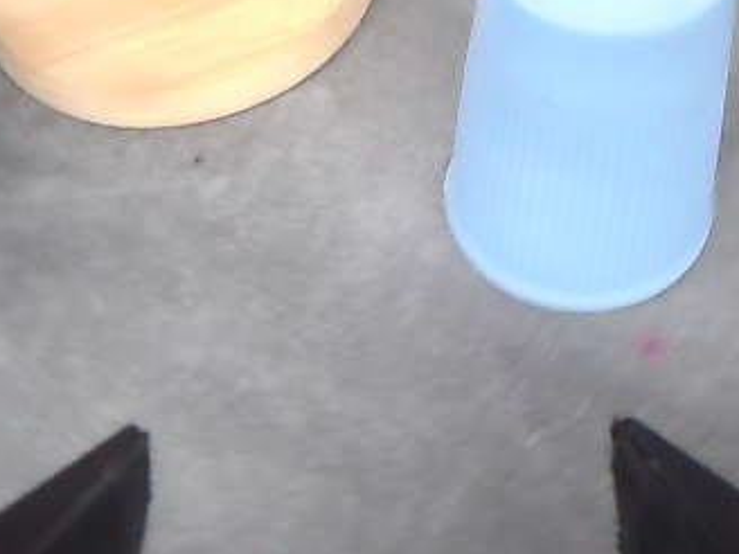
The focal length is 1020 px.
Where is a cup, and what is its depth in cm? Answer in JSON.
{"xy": [593, 91], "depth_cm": 23.6}
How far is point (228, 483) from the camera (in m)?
0.285
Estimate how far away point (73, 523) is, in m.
0.098
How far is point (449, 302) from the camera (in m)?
0.309
